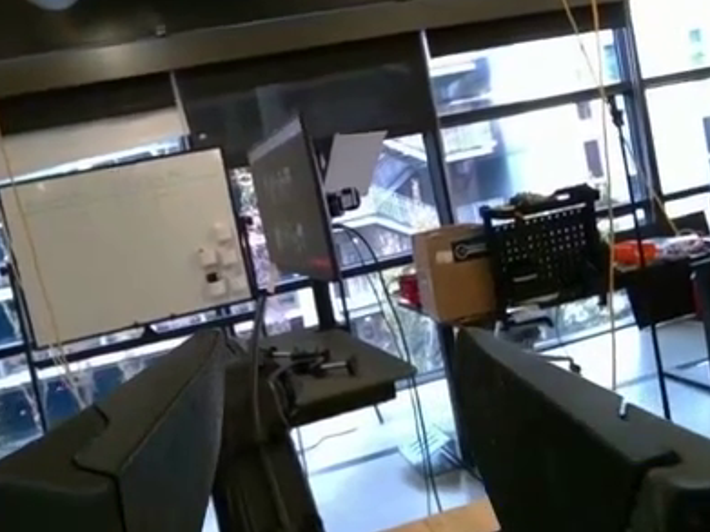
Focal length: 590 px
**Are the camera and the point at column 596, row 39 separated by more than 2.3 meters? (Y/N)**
Y.

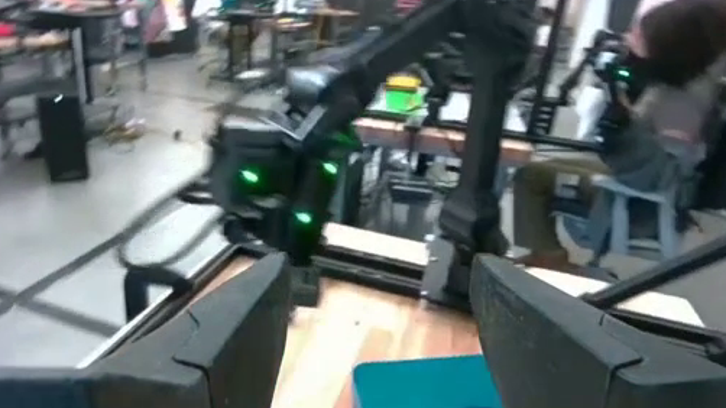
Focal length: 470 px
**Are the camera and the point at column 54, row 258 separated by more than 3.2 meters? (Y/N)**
N.

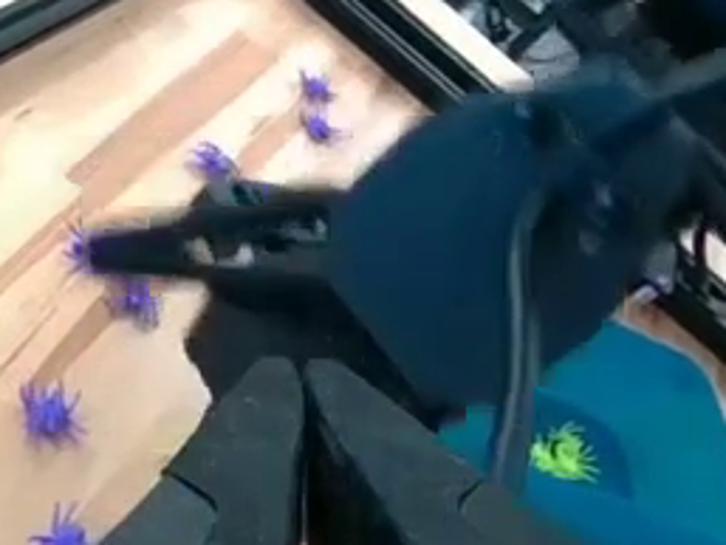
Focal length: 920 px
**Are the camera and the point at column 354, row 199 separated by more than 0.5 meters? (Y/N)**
N.

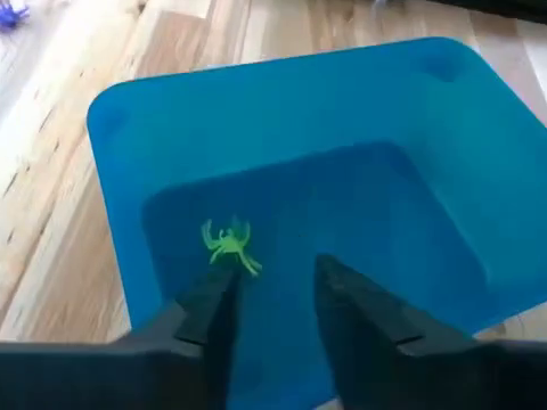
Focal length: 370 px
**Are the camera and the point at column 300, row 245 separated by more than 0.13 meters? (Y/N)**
Y.

